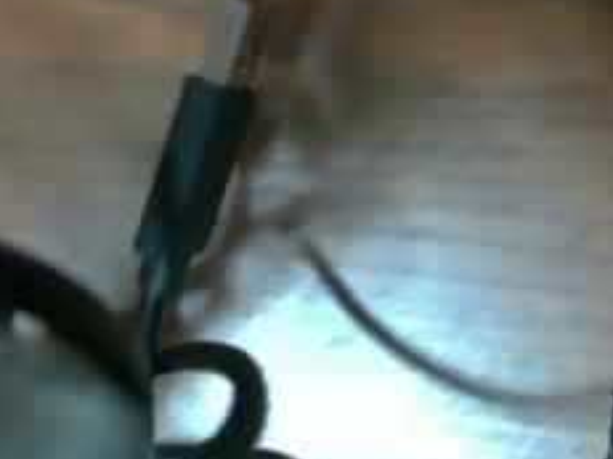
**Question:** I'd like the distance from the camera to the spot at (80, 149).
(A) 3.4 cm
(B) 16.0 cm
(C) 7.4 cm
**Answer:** B

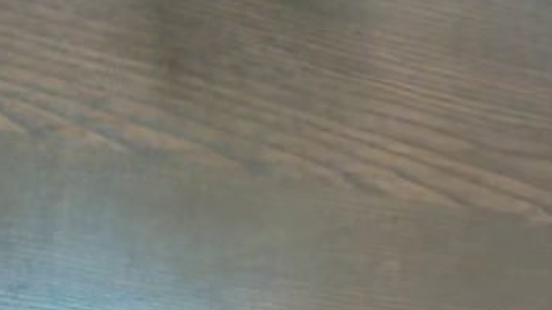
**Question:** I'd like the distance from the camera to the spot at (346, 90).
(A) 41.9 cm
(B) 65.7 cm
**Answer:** A

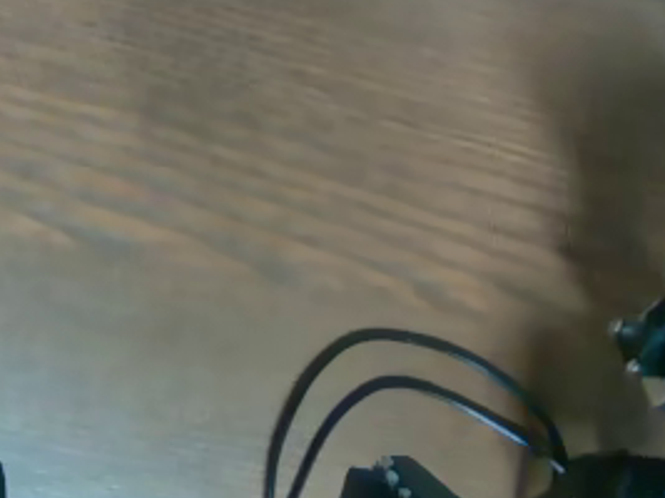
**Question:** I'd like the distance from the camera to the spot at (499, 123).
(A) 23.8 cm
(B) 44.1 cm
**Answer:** B

